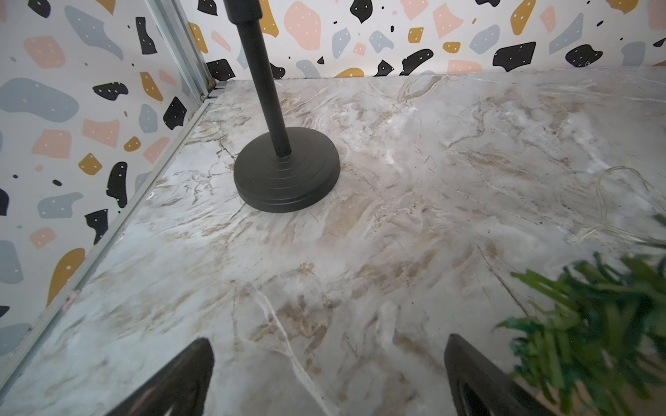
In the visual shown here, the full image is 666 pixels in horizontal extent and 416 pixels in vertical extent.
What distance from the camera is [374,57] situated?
376mm

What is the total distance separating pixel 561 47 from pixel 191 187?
0.548 metres

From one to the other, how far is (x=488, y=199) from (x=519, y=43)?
0.981 feet

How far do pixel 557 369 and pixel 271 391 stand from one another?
0.565 ft

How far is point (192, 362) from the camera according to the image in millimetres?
78

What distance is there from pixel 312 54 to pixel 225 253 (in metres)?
0.333

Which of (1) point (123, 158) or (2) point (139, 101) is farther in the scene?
(2) point (139, 101)

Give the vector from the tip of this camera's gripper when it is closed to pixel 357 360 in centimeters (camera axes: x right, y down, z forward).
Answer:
(1.8, 3.6, 5.4)

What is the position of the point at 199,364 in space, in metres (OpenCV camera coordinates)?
(-0.046, 0.049, 0.083)

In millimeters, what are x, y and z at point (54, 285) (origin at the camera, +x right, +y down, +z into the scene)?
(-289, 68, 245)

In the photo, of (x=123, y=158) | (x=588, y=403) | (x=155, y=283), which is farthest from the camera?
(x=123, y=158)

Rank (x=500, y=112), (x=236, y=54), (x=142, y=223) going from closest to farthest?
(x=142, y=223) → (x=500, y=112) → (x=236, y=54)

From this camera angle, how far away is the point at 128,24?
32.5 cm

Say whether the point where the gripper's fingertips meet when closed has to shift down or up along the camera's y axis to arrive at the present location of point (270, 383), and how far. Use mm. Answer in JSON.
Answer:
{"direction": "down", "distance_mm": 47}

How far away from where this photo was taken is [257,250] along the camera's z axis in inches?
7.97

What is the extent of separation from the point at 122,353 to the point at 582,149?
0.445m

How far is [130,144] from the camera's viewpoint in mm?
329

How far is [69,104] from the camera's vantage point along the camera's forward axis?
26.4 centimetres

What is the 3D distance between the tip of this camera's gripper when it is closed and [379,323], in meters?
0.076

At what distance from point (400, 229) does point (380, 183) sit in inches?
2.13

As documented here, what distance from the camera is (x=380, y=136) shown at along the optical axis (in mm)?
283

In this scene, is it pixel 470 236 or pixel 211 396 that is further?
pixel 470 236

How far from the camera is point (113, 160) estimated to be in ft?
1.014

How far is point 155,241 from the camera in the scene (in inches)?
8.61

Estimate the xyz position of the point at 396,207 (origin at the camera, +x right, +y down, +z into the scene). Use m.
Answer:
(0.062, -0.007, 0.218)

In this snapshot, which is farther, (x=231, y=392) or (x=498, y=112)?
(x=498, y=112)

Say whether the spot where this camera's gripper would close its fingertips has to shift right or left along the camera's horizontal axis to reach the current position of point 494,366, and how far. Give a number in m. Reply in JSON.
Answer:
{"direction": "right", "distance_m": 0.051}
